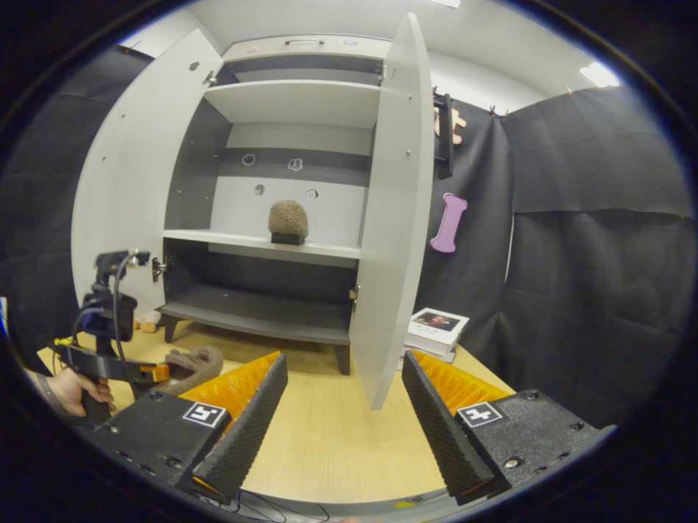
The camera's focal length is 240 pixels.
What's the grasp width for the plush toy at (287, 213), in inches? 2.8
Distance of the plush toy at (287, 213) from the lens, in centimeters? 40.3
